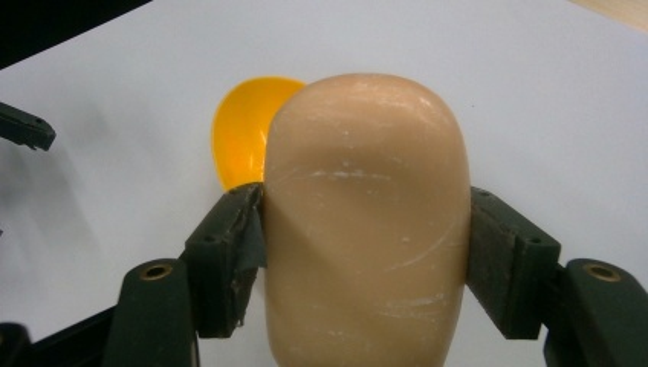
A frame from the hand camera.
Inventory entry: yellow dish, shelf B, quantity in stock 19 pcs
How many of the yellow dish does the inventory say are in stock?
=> The inventory lists 19 pcs of the yellow dish in stock.
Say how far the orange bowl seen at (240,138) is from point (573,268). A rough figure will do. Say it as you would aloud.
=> one hundred sixty-nine millimetres
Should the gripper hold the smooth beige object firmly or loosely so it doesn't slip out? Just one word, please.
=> Firmly
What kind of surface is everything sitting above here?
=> A plain, pale grey-white surface
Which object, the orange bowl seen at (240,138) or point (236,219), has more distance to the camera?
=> the orange bowl seen at (240,138)
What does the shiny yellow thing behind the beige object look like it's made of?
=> It looks like it's made of smooth, glossy plastic.
